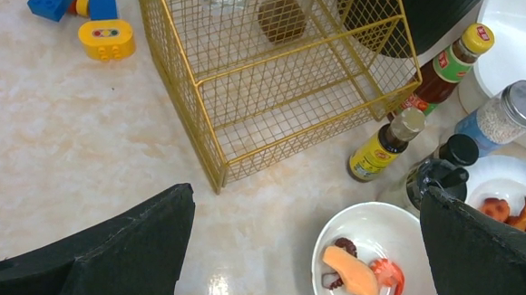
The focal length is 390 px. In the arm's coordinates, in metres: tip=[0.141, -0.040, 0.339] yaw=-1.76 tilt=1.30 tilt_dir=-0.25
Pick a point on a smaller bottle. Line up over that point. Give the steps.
Smaller bottle: at (439, 170)
Going straight down, the gripper lands at: (237, 280)
Error right in the picture ≈ 0.203 m
Error up in the picture ≈ 0.109 m
Picture right, in the arm's axes = (cos(yaw), sin(yaw)) = (cos(-1.76), sin(-1.76)) = (-0.188, -0.982)
Picture up, in the arm's axes = (-sin(yaw), cos(yaw)) = (0.982, -0.188)
Move = error right × picture right + error up × picture up = 0.203 × (-0.188, -0.982) + 0.109 × (0.982, -0.188) = (0.069, -0.220) m
Goal = tip + move = (0.141, -0.040) + (0.069, -0.220) = (0.210, -0.260) m
Length of the move = √(0.069² + (-0.220)²) = 0.231 m
Already lined up (within 0.02 m)? 0.231 ≥ 0.02, so no
